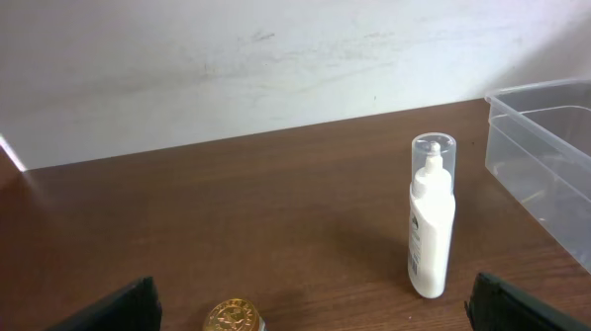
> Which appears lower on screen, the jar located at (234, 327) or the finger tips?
The jar located at (234, 327).
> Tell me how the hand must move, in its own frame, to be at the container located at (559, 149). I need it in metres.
Right by 0.208 metres, down by 0.025 metres and forward by 0.186 metres.
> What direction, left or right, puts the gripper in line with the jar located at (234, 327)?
Left.
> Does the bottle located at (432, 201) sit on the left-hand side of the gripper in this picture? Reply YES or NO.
NO.
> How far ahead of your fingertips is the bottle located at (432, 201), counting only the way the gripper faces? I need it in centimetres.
12.5 centimetres.
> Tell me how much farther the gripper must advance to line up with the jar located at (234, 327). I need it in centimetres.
8.2 centimetres.
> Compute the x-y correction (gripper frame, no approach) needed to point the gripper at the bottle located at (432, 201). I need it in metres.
Right by 0.081 metres and down by 0.041 metres.
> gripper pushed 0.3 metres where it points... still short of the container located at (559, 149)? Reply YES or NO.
NO.
